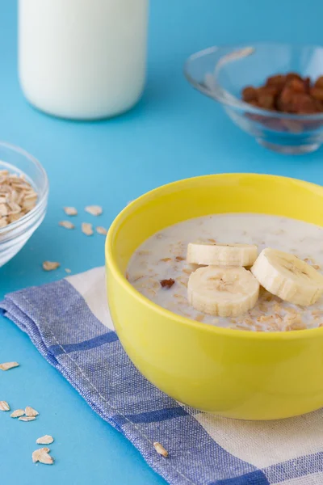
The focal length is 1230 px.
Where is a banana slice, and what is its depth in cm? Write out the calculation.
Position in the image: (222, 290)
Endpoints: (187, 288), (258, 293)
Apparent size = sqrt((258 - 187)^2 + (293 - 288)^2) = 71 px
Real size ≈ 3.1 cm
Depth = focal length * real size / apparent size = 1230 * 3.1 / 71 = 53.7 cm
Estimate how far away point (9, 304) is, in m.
0.617
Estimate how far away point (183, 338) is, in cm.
50.5
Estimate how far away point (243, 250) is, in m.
0.553
